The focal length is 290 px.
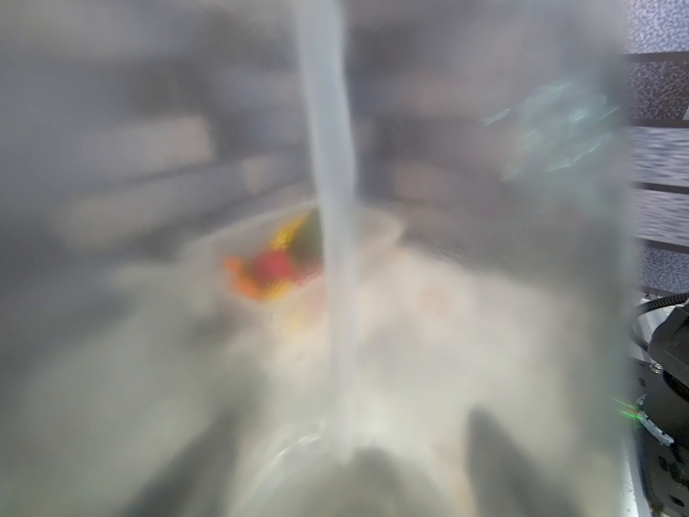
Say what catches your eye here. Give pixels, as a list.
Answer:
- pale dip tube [328, 179]

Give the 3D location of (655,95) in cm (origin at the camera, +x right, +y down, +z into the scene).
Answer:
(48.5, -23.8, 44.2)

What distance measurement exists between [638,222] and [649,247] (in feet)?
0.164

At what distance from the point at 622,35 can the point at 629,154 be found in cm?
17.2

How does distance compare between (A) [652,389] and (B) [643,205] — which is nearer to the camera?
(A) [652,389]

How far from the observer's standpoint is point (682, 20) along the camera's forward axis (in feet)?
1.317

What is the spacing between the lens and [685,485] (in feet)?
0.921

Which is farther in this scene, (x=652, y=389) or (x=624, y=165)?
(x=624, y=165)

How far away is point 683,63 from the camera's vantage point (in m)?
0.416

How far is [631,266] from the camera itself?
53.8 centimetres

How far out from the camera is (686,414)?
0.964ft

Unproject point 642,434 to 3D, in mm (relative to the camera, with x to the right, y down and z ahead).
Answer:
(336, 185, 322)

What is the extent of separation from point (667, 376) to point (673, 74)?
42.0 centimetres

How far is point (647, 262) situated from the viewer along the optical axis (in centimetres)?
52.6

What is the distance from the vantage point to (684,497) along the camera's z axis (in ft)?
0.899

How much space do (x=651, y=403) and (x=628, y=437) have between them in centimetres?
4.4

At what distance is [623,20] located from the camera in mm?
432
